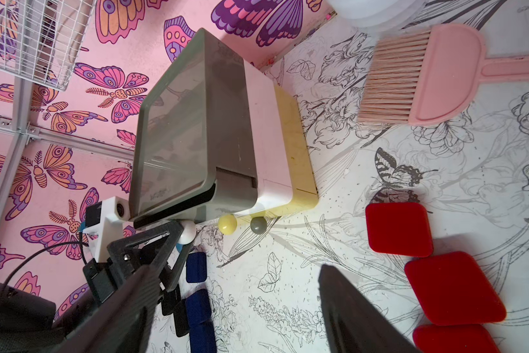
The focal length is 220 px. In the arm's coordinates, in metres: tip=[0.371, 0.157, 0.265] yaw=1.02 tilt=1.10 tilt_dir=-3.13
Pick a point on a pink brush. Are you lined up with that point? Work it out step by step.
Pink brush: pixel (430, 68)
Spot straight below the gripper: (394, 263)
Gap right in the picture ≈ 0.089 m
Gap up in the picture ≈ 0.206 m
Picture right, in the arm's axes = (cos(yaw), sin(yaw)) = (cos(1.02), sin(1.02)) = (0.523, 0.852)
Picture up, in the arm's axes = (-sin(yaw), cos(yaw)) = (-0.852, 0.523)
Move = gap right · picture right + gap up · picture up = 0.089 · (0.523, 0.852) + 0.206 · (-0.852, 0.523) = (-0.129, 0.184) m
Goal = tip + move = (0.371, 0.157) + (-0.129, 0.184) = (0.242, 0.341) m
Distance to move = √((-0.129)² + 0.184²) = 0.225 m
Lined up (within 0.02 m)? 0.225 ≥ 0.02, so no
